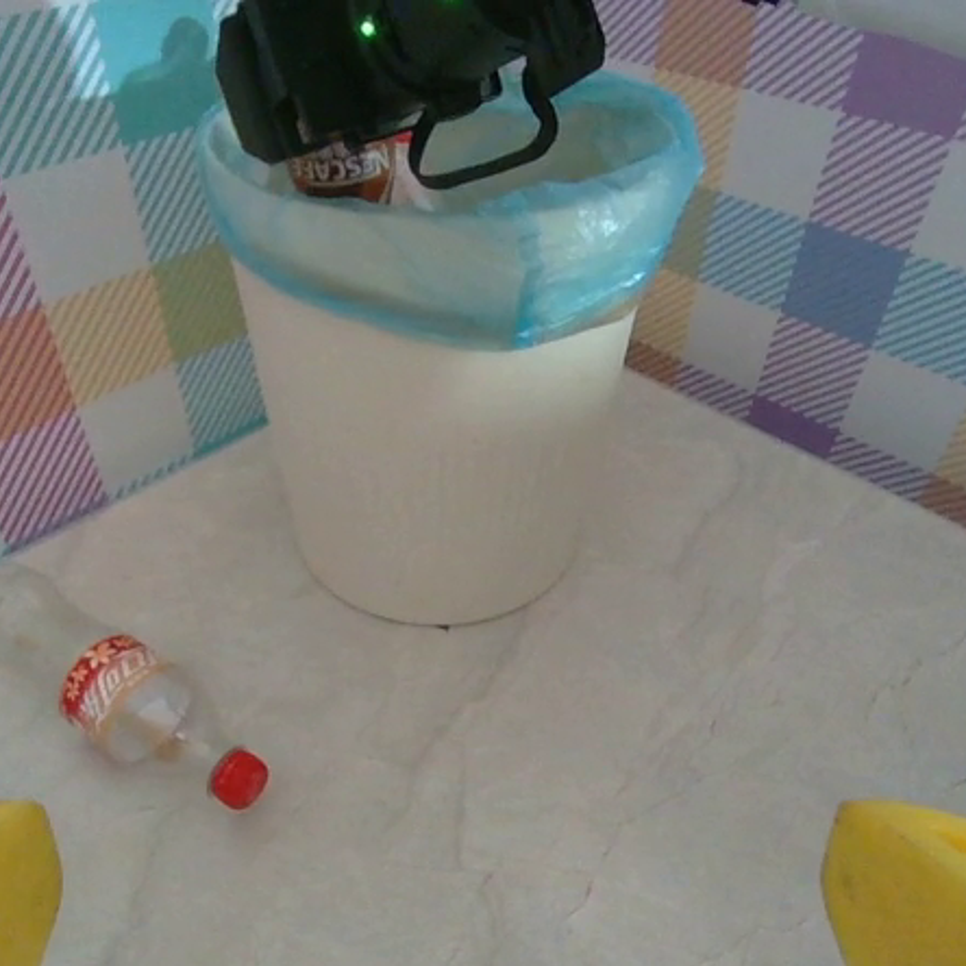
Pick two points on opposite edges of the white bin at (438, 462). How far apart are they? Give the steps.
Real size ≈ 20.8 cm
Edge pixels: (272, 438), (592, 475)
Apparent size = √((592 - 272)² + (475 - 438)²) = 322 px
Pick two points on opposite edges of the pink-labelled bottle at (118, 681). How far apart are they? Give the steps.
Real size ≈ 5.8 cm
Edge pixels: (81, 729), (145, 646)
Apparent size = √((145 - 81)² + (729 - 646)²) = 105 px
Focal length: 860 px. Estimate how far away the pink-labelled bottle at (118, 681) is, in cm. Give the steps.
Distance from the camera = focal length · real size / apparent size = 860 · 5.8 / 105 = 47.5 cm
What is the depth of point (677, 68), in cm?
74.5
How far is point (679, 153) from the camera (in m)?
0.437
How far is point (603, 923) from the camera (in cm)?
44.7
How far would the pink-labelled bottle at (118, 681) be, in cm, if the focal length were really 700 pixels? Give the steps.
Distance from the camera = focal length · real size / apparent size = 700 · 5.8 / 105 = 38.7 cm
